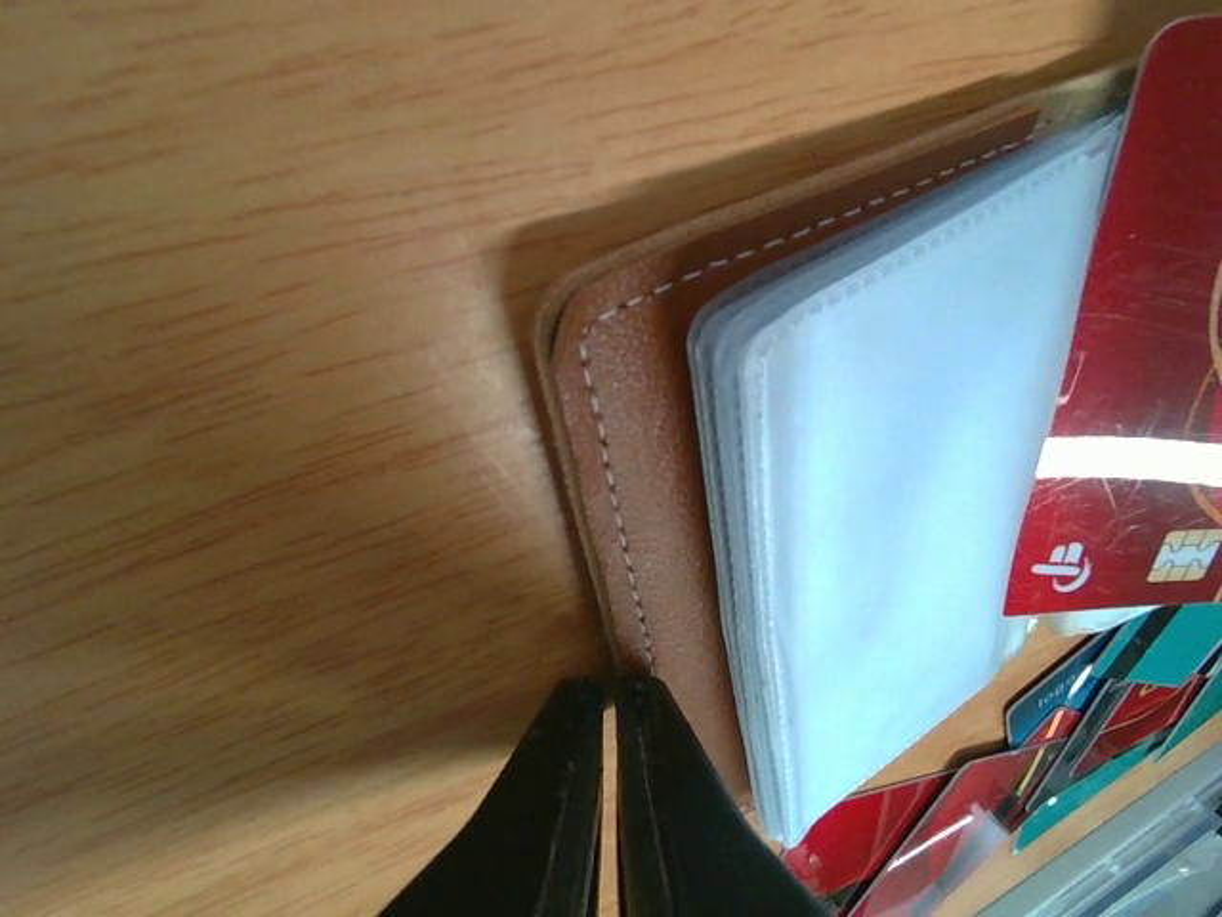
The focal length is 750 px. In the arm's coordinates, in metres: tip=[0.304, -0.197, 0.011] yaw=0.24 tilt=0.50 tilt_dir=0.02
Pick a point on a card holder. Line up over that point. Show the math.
Card holder: at (617, 316)
Where the gripper would land: (600, 703)
Gap right in the picture: about 0.000 m
Gap up in the picture: about 0.055 m
Picture right, in the arm's axes = (cos(yaw), sin(yaw)) = (cos(0.24), sin(0.24)) = (0.971, 0.238)
Picture up, in the arm's axes = (-sin(yaw), cos(yaw)) = (-0.238, 0.971)
Move = gap right * picture right + gap up * picture up = 0.000 * (0.971, 0.238) + 0.055 * (-0.238, 0.971) = (-0.013, 0.053) m
New position = tip + move = (0.304, -0.197) + (-0.013, 0.053) = (0.291, -0.144) m
Length of the move = sqrt((-0.013)^2 + 0.053^2) = 0.055 m
Lined up to begin with (within 0.02 m)? 0.055 >= 0.02, so no
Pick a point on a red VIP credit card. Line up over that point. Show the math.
Red VIP credit card: at (1121, 526)
Where the gripper would land: (600, 703)
Gap right in the picture: about 0.082 m
Gap up in the picture: about 0.010 m
Picture right, in the arm's axes = (cos(yaw), sin(yaw)) = (cos(0.24), sin(0.24)) = (0.971, 0.238)
Picture up, in the arm's axes = (-sin(yaw), cos(yaw)) = (-0.238, 0.971)
Move = gap right * picture right + gap up * picture up = 0.082 * (0.971, 0.238) + 0.010 * (-0.238, 0.971) = (0.077, 0.029) m
New position = tip + move = (0.304, -0.197) + (0.077, 0.029) = (0.381, -0.168) m
Length of the move = sqrt(0.077^2 + 0.029^2) = 0.082 m
Lined up to begin with (within 0.02 m)? 0.082 >= 0.02, so no
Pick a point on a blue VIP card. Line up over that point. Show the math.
Blue VIP card: at (1072, 686)
Where the gripper would land: (600, 703)
Gap right in the picture: about 0.131 m
Gap up in the picture: about -0.067 m (measured parallel to the ground, though from here the point appears above the landing spot)
Picture right, in the arm's axes = (cos(yaw), sin(yaw)) = (cos(0.24), sin(0.24)) = (0.971, 0.238)
Picture up, in the arm's axes = (-sin(yaw), cos(yaw)) = (-0.238, 0.971)
Move = gap right * picture right + gap up * picture up = 0.131 * (0.971, 0.238) + (-0.067) * (-0.238, 0.971) = (0.143, -0.034) m
New position = tip + move = (0.304, -0.197) + (0.143, -0.034) = (0.447, -0.231) m
Length of the move = sqrt(0.143^2 + (-0.034)^2) = 0.147 m
Lined up to begin with (within 0.02 m)? 0.147 >= 0.02, so no
